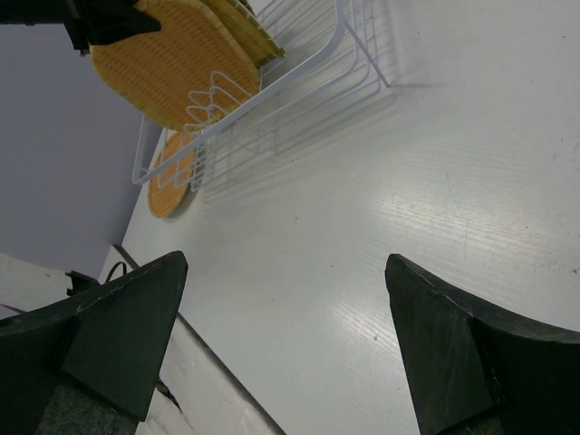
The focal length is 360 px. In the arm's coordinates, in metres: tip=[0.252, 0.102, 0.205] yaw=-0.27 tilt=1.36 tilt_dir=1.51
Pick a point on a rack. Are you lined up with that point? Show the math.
Rack: pixel (329, 72)
Where the gripper would land if lowered vertically: (461, 309)
Gap right in the image ≈ -0.107 m
Gap up in the image ≈ 0.304 m
Image right, in the arm's axes = (cos(yaw), sin(yaw)) = (cos(-0.27), sin(-0.27)) = (0.964, -0.267)
Image up, in the arm's axes = (-sin(yaw), cos(yaw)) = (0.267, 0.964)
Move = gap right × image right + gap up × image up = -0.107 × (0.964, -0.267) + 0.304 × (0.267, 0.964) = (-0.022, 0.322) m
Target = tip + move = (0.252, 0.102) + (-0.022, 0.322) = (0.230, 0.424) m
Length of the move = √((-0.022)² + 0.322²) = 0.323 m
Lined up (within 0.02 m)? 0.323 ≥ 0.02, so no
